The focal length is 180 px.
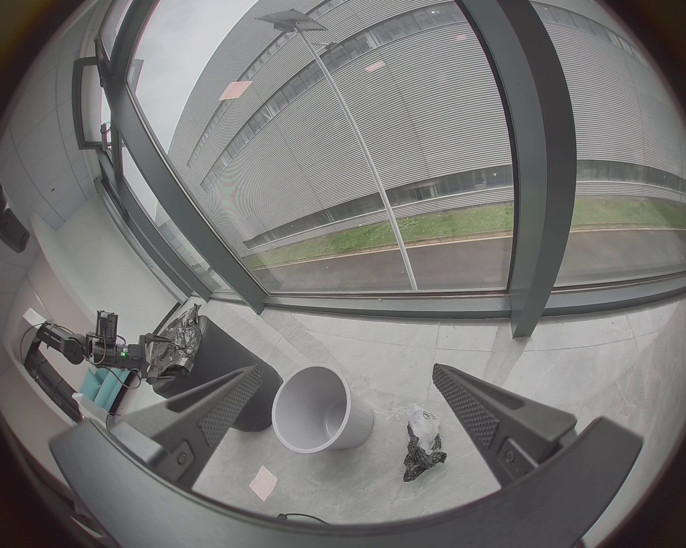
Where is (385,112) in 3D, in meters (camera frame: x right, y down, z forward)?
(0.100, -0.385, 0.342)

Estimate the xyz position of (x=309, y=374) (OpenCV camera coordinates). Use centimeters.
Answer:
(-9.4, 28.2, 48.3)

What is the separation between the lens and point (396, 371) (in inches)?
22.20

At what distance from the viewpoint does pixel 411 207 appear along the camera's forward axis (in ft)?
1.610

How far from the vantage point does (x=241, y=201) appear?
0.715 metres

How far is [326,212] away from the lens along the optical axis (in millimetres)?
614

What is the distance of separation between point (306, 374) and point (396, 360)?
31.0cm

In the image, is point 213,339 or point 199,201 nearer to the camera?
point 213,339

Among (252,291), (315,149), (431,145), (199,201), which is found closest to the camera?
(431,145)

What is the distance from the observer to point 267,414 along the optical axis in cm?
58.1

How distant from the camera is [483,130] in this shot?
275 mm

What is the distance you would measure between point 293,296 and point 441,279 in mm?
820

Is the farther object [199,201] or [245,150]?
[199,201]

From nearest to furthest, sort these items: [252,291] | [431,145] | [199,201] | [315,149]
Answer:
[431,145], [315,149], [199,201], [252,291]

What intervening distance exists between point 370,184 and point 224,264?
0.973 meters

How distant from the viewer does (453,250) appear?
52.1 centimetres

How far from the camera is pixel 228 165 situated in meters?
0.602

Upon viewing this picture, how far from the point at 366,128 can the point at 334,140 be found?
3.70 inches

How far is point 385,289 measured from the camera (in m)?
0.764

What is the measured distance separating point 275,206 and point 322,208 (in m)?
0.210

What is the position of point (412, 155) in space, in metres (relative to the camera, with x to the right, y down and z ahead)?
(0.172, -0.298, 0.391)

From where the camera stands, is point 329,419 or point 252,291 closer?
point 329,419

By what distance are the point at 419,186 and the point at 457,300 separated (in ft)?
1.345
